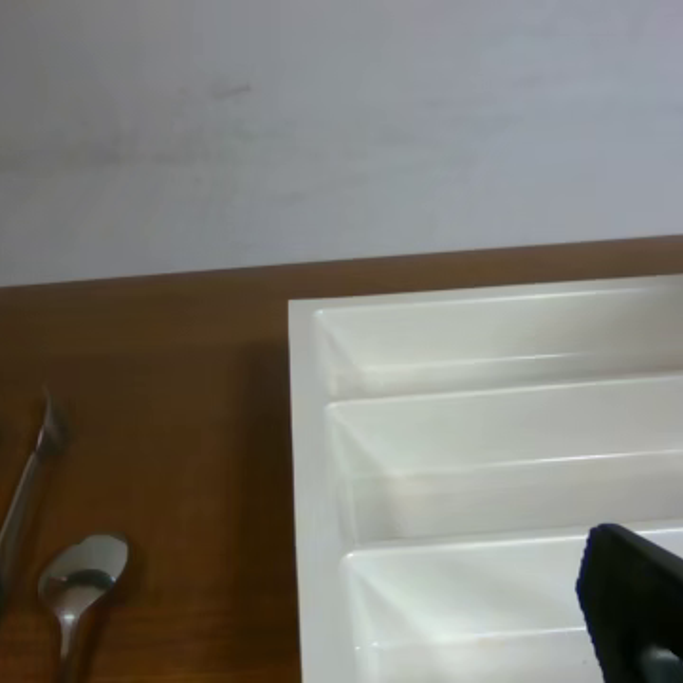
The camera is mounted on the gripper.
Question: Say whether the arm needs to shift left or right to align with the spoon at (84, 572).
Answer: left

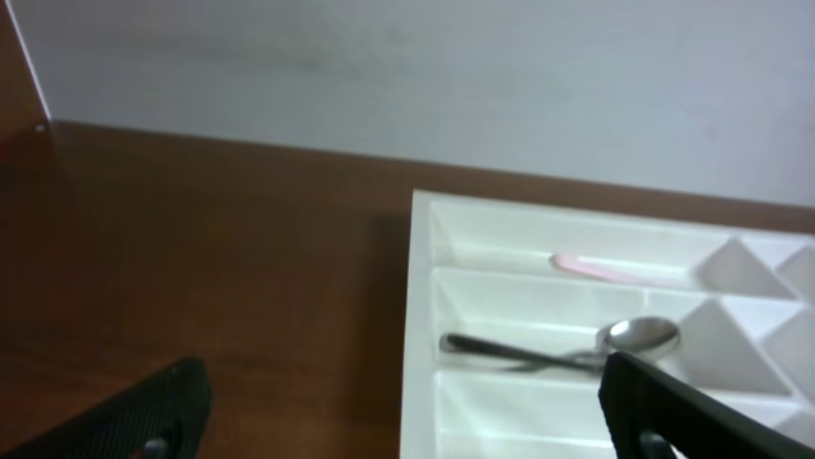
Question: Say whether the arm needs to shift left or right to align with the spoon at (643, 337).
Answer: right

